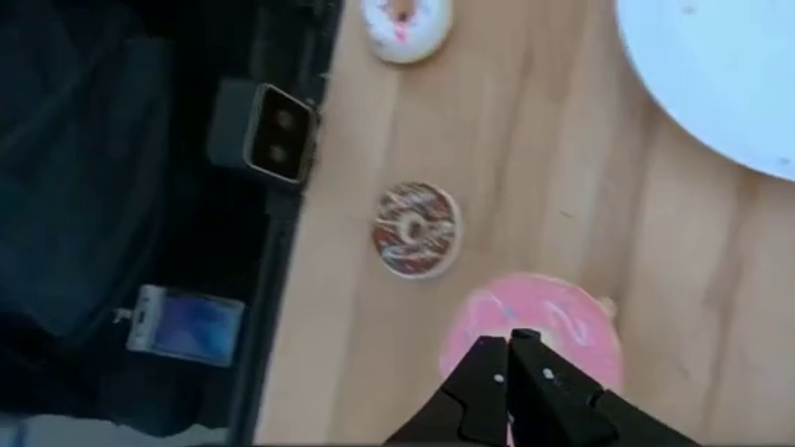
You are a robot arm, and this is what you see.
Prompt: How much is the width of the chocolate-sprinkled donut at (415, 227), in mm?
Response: 46 mm

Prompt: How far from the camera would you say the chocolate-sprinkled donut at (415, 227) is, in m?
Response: 0.240 m

